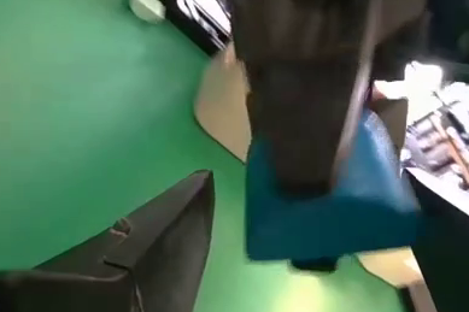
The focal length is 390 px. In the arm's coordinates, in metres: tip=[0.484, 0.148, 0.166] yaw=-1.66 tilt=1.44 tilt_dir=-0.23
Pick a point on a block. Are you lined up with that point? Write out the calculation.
Block: pixel (330, 204)
Going straight down, the gripper lands at: (318, 191)
Error right in the picture ≈ -0.007 m (measured in the arm's xy plane; from this camera angle, the point appears right of the landing spot)
Error up in the picture ≈ -0.018 m
Picture right, in the arm's axes = (cos(yaw), sin(yaw)) = (cos(-1.66), sin(-1.66)) = (-0.089, -0.996)
Picture up, in the arm's axes = (-sin(yaw), cos(yaw)) = (0.996, -0.089)
Move = error right * picture right + error up * picture up = -0.007 * (-0.089, -0.996) + (-0.018) * (0.996, -0.089) = (-0.017, 0.009) m
Goal = tip + move = (0.484, 0.148) + (-0.017, 0.009) = (0.467, 0.157) m
Length of the move = sqrt((-0.017)^2 + 0.009^2) = 0.019 m
Lined up (within 0.02 m)? 0.019 < 0.02, so yes
